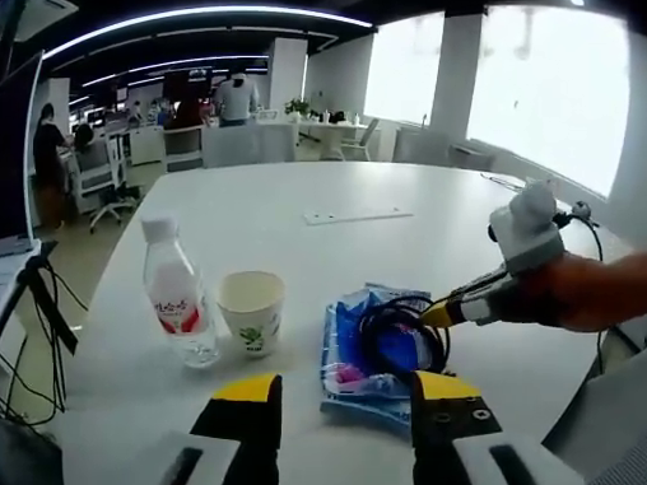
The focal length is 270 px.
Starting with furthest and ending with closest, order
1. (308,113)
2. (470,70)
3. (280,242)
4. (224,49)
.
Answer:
(224,49) → (308,113) → (470,70) → (280,242)

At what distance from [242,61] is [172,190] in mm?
6867

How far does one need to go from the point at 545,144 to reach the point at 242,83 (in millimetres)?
3122

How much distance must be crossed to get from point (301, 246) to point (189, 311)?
307 millimetres

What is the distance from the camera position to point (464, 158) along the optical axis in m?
2.228

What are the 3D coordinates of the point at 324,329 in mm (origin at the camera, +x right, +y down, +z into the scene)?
(0, 110, 331)

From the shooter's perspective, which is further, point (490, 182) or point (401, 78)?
point (401, 78)

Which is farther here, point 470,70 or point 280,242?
point 470,70

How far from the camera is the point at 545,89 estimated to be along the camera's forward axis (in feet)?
5.302

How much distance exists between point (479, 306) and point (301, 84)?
684.6cm

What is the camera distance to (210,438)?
0.201ft

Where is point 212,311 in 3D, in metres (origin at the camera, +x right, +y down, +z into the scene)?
(-0.156, 0.092, 0.343)

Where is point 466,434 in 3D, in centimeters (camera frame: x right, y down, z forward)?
(4.4, 6.0, 5.9)

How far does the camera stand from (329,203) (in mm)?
721

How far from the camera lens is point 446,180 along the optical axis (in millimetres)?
1144

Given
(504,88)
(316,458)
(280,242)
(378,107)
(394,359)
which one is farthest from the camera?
(378,107)

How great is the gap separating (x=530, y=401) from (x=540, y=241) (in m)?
0.211

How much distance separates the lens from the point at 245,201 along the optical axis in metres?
0.700

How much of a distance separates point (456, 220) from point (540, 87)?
8.178 ft

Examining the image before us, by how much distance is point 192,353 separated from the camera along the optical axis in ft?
0.798

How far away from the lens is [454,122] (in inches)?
108.77

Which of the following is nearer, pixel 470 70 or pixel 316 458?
pixel 316 458

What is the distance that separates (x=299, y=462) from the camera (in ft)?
0.584
